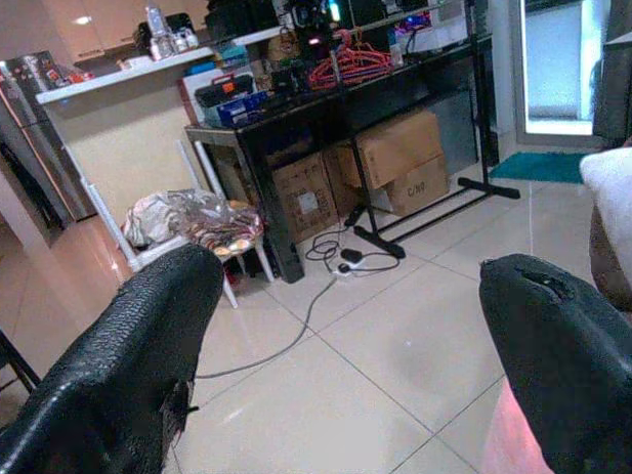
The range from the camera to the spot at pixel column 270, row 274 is 1.81 meters.
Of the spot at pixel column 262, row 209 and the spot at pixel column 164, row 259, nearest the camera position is the spot at pixel column 164, row 259.
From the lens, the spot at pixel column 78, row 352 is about 0.06 meters away.
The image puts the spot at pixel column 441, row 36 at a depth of 1.84 meters.
